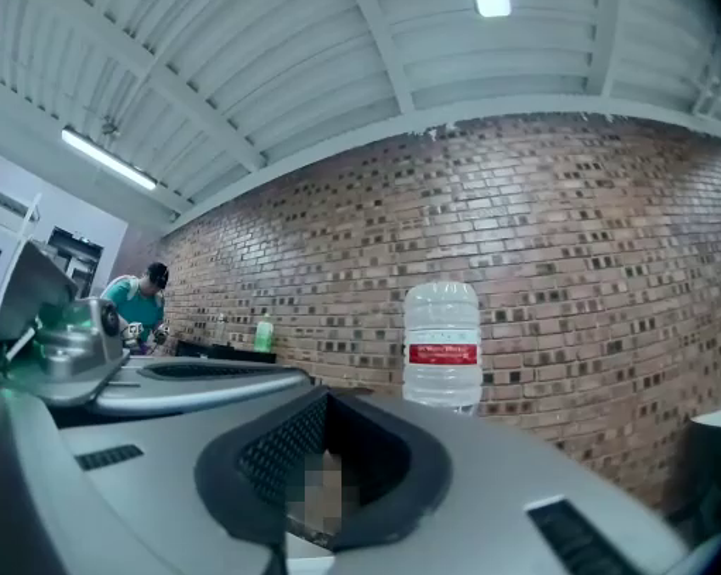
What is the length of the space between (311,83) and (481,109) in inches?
48.02

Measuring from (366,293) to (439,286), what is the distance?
449 mm

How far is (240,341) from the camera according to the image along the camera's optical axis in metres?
1.213

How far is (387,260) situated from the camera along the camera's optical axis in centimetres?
103.4

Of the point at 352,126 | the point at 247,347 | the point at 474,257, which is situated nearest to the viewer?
the point at 474,257

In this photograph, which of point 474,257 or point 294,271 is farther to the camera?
point 294,271

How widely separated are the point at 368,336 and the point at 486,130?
137.3 cm

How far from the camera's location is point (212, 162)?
1.757 meters

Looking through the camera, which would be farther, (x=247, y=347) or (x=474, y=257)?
(x=247, y=347)

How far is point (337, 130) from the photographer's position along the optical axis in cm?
148.7

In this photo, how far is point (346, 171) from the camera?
1.303m

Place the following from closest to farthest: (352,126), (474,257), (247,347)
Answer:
(474,257) < (247,347) < (352,126)

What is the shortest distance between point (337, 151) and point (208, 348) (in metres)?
1.502

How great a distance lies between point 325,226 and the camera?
4.030ft

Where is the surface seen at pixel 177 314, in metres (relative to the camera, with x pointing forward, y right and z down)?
(1.595, -1.745, 0.287)

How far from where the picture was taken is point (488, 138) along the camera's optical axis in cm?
101.4

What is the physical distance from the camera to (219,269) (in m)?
1.505

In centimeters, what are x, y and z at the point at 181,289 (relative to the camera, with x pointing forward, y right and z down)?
(167.6, -176.9, 3.8)

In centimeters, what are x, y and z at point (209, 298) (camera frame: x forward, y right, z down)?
(145.3, -120.6, 9.6)

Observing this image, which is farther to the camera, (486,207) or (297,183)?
(297,183)

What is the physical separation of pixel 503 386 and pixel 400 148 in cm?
137.4

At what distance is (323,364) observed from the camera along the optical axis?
3.257ft

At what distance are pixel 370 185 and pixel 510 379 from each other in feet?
3.911
